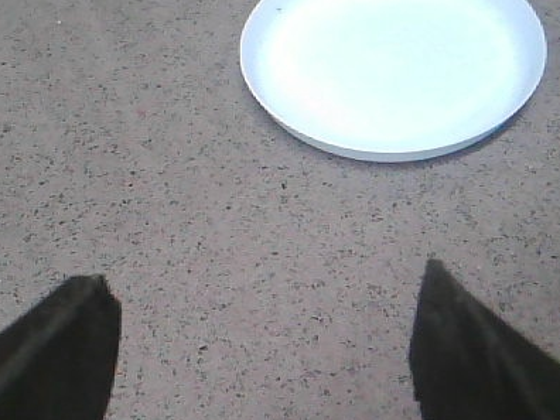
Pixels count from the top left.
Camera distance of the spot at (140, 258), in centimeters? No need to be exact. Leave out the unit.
36
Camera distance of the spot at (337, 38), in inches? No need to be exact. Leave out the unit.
18
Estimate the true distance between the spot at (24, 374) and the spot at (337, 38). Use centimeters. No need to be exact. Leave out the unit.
39
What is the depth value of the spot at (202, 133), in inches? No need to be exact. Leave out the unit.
16
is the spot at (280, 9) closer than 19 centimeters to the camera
No
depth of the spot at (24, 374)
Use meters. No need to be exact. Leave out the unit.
0.09
